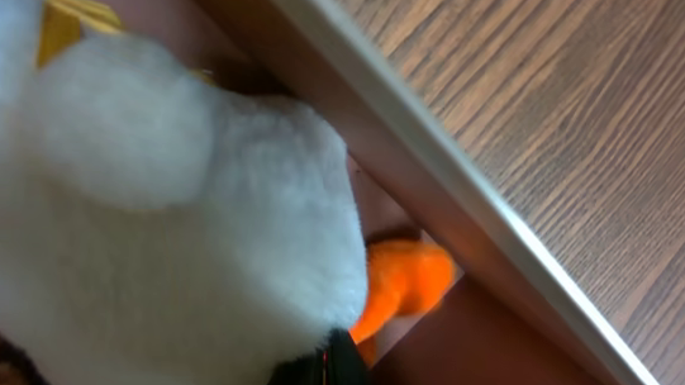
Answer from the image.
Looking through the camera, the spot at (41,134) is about 10 centimeters away.
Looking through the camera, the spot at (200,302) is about 9 centimeters away.
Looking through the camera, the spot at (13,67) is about 10 centimeters away.
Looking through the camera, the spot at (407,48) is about 13 centimeters away.
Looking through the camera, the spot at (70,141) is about 10 centimeters away.
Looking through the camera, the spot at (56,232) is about 10 centimeters away.
